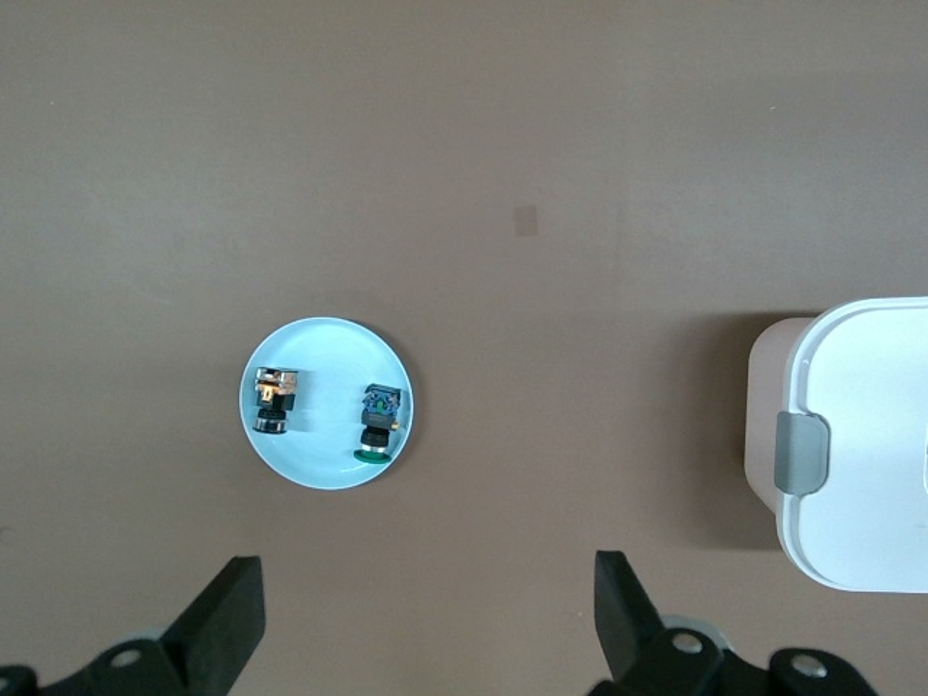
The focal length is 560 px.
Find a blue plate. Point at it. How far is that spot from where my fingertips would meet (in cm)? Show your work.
Where the fingertips would meet: at (433, 566), depth ≈ 16.4 cm
Blue plate: at (340, 355), depth ≈ 58.9 cm
Forward = object depth − fingertip depth = 58.9 − 16.4 = 42.5 cm
Right of the fingertips ≈ -12.5 cm
Down from the fingertips ≈ -6.0 cm
Distance = √(forward² + right² + down²) = √(42.5² + (-12.5)² + (-6.0)²) = 44.7 cm
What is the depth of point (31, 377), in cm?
61.3
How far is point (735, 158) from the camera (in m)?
0.548
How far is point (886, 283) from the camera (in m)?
0.555
